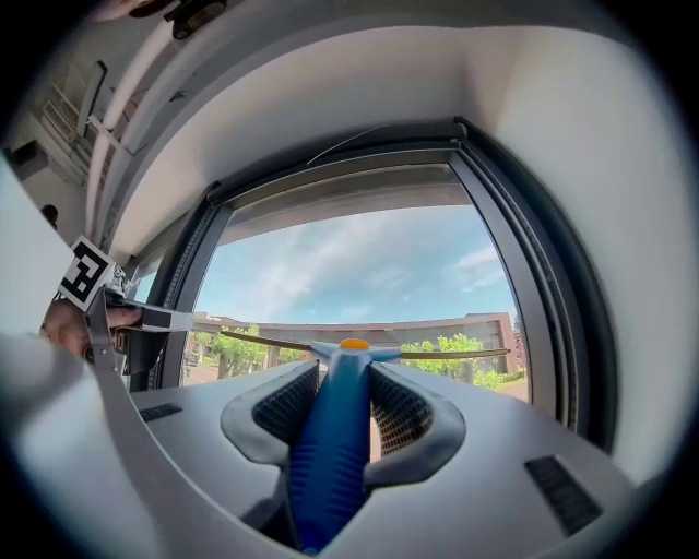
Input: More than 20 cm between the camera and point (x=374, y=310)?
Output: Yes.
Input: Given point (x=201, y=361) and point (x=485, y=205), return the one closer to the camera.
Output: Point (x=485, y=205).
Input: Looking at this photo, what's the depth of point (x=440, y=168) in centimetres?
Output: 37.9 cm.
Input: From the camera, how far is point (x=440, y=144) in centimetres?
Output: 28.3 cm.
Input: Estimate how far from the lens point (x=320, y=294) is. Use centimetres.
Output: 41.3 cm.
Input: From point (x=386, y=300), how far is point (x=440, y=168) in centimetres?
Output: 41.7 cm.
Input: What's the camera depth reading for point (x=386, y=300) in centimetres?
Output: 37.4 cm.
